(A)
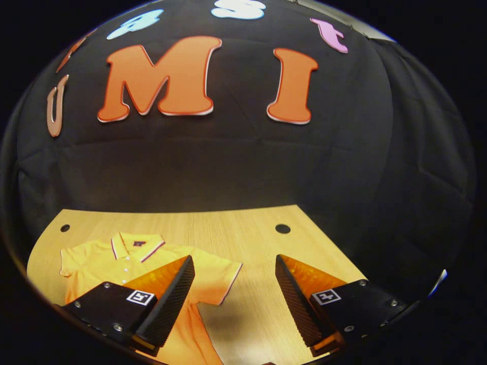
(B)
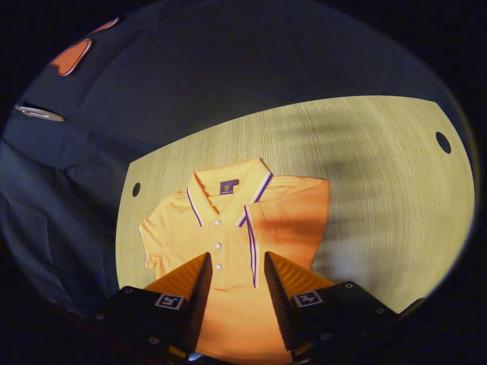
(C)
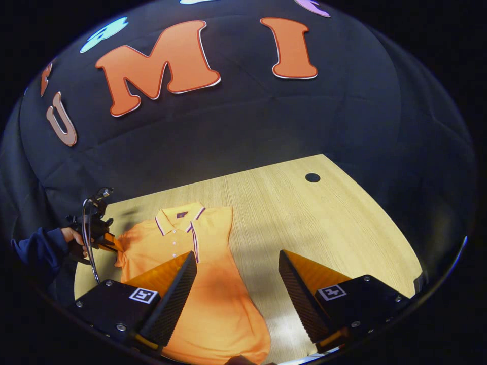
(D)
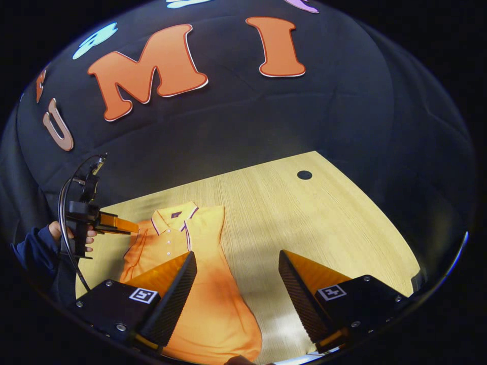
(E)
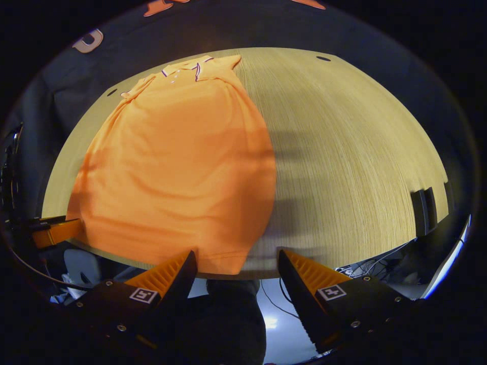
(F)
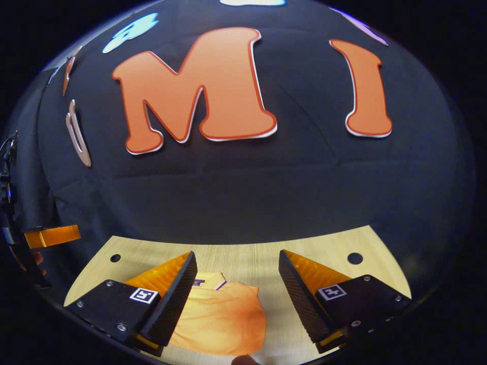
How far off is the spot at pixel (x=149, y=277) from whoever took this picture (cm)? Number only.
8.3
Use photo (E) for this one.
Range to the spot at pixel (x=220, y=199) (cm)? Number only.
16.2
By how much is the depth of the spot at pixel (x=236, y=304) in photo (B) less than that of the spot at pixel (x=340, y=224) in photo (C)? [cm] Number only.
16.7
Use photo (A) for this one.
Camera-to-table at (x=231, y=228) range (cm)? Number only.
50.0
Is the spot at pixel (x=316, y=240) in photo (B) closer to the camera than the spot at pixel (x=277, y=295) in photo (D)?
yep
